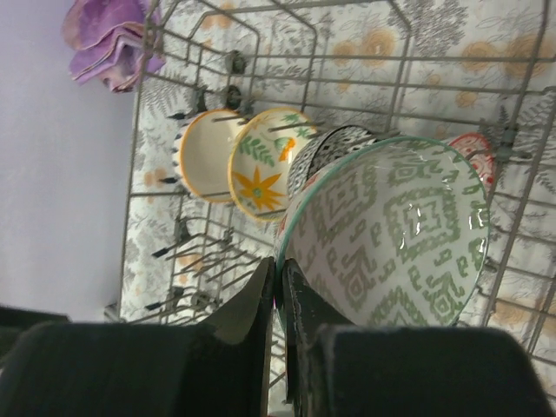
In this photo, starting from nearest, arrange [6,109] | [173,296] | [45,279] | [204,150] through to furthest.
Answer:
[204,150]
[173,296]
[6,109]
[45,279]

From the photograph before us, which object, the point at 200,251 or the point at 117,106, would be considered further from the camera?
the point at 117,106

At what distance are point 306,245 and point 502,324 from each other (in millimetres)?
283

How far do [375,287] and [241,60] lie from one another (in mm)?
401

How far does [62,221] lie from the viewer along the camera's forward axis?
68.6 centimetres

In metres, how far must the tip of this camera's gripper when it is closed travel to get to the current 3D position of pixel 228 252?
0.414

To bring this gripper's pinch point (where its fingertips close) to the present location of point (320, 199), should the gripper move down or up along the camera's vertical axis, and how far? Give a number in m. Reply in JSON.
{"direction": "up", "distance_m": 0.025}

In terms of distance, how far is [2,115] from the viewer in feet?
1.848

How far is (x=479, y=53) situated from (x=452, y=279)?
10.01 inches

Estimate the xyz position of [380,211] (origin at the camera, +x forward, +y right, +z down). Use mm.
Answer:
(195, 57, -1)

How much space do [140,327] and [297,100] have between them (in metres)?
0.449

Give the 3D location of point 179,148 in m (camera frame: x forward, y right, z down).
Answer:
(0.376, -0.113, -0.070)

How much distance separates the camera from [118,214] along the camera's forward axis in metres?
0.777

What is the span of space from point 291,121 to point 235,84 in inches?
6.91

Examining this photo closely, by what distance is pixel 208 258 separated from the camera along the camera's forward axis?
58.2 centimetres

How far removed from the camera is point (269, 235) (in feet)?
1.633

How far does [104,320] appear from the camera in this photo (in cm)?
82.4

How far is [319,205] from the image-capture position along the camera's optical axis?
0.555 ft

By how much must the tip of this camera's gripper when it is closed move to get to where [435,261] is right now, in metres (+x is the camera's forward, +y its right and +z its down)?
(0.048, 0.091, 0.010)

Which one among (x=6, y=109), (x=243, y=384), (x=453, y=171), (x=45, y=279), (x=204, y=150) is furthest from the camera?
(x=45, y=279)

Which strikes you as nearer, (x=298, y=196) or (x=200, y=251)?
(x=298, y=196)

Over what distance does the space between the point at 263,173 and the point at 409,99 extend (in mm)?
182

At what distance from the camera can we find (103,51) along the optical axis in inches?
23.07

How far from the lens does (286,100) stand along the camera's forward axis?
0.463 metres

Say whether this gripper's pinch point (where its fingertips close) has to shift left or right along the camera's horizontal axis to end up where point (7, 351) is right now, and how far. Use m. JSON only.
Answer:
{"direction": "left", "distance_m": 0.193}

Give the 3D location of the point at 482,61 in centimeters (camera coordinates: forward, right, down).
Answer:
(32.6, 19.6, -14.7)

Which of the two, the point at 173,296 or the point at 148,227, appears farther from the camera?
the point at 148,227
